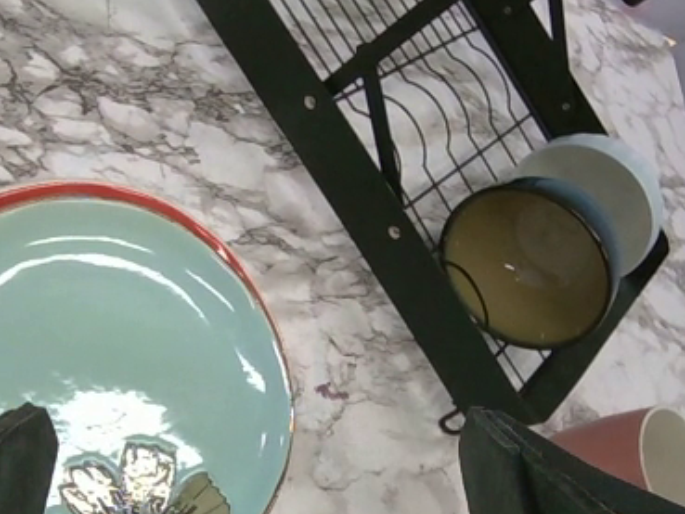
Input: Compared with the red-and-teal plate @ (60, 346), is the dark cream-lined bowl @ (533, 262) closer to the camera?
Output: no
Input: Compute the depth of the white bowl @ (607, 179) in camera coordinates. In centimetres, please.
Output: 54.4 cm
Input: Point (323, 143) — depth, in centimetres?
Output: 46.4 cm
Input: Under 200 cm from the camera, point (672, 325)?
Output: yes
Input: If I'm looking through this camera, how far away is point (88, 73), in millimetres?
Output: 436 mm
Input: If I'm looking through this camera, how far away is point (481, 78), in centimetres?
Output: 68.9 cm
